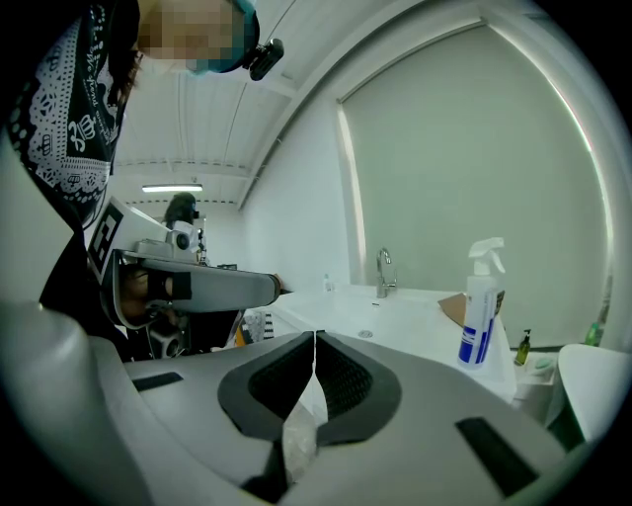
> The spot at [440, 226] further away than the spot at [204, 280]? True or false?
True.
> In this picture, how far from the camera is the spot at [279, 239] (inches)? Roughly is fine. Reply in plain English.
72 inches, roughly.
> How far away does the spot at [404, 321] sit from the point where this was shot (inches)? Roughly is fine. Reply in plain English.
Looks like 19 inches.
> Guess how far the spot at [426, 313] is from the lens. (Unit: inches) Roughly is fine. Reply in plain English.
Around 19 inches.
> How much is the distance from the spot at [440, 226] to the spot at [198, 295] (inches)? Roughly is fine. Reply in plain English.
roughly 39 inches
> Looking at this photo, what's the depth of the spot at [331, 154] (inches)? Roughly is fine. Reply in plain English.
It's roughly 42 inches from the lens.
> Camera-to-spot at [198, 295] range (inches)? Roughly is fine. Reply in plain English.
3 inches from the camera.
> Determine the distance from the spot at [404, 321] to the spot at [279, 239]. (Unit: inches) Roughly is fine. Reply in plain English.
The distance is about 65 inches.
